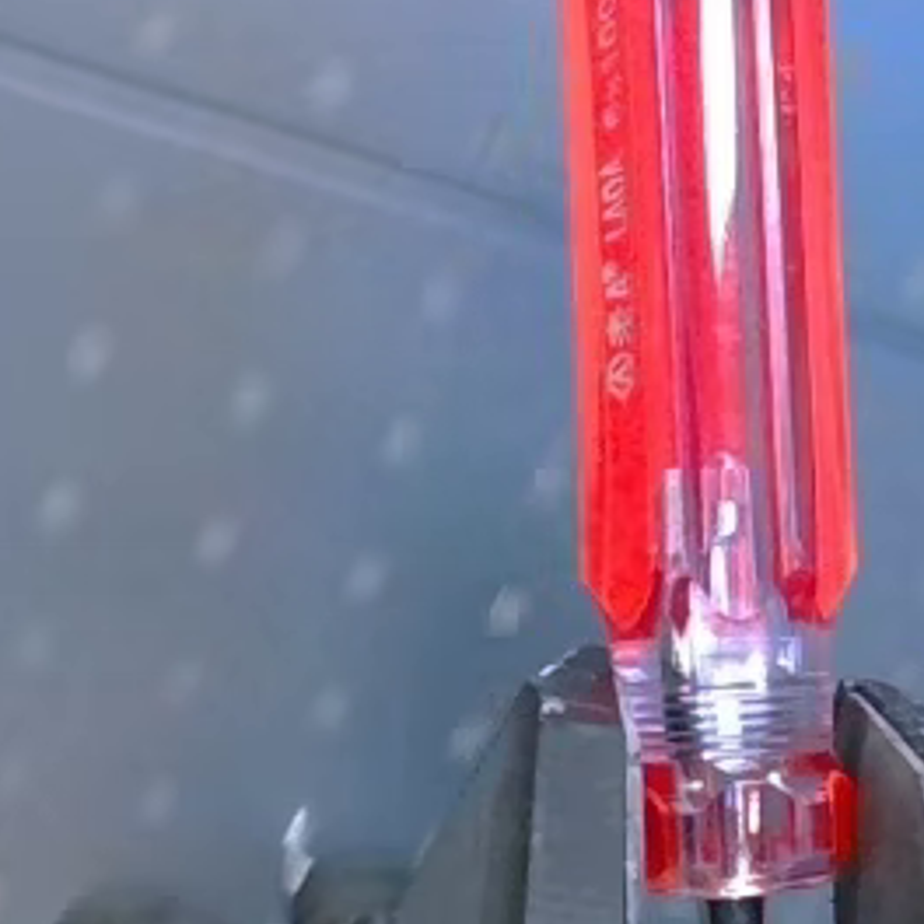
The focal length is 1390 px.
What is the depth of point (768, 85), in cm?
11.4
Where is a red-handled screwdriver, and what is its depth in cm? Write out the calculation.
Pixel: (708, 323)
Edge pixels: (583, 495), (849, 485)
Size in pixels = sqrt((849 - 583)^2 + (495 - 485)^2) = 266 px
Actual size: about 2.3 cm
Distance = focal length * actual size / size in pixels = 1390 * 2.3 / 266 = 12.0 cm
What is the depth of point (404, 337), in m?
0.217
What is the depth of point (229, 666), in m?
0.232
